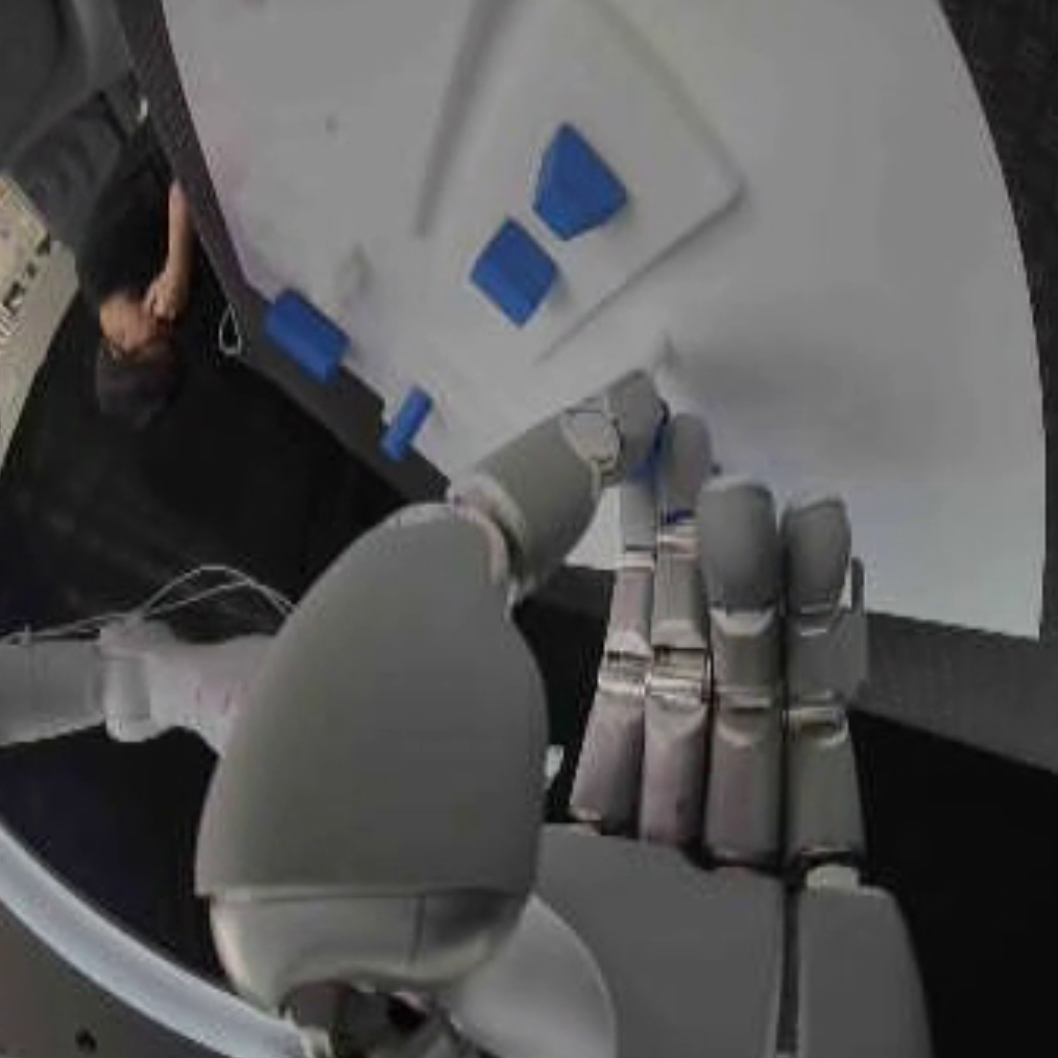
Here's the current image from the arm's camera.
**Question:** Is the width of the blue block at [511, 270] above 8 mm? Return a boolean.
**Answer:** True

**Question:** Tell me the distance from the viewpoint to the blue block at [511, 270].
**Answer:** 4.4 in.

